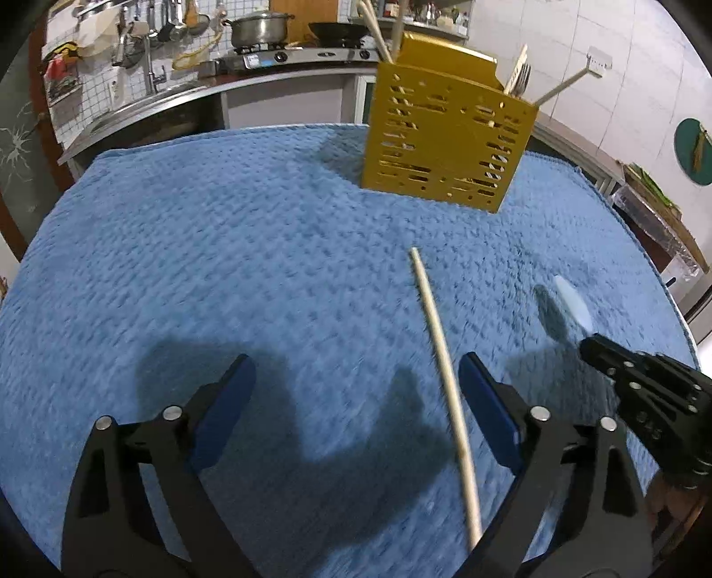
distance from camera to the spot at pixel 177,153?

I'd say 29.9 centimeters.

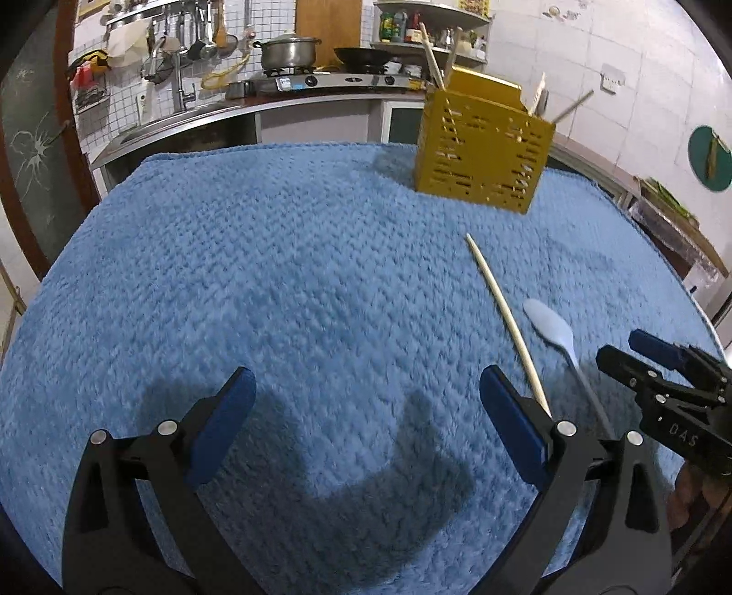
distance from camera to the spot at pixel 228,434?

I'd say 8.1 centimeters.

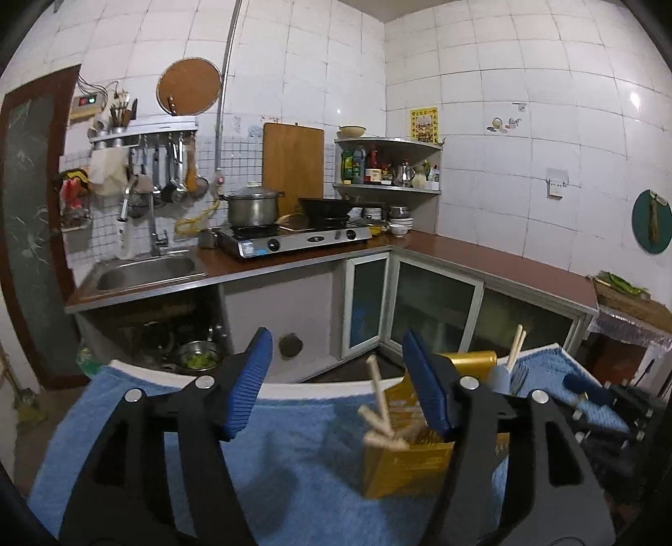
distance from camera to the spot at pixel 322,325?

I'd say 131.8 centimeters.

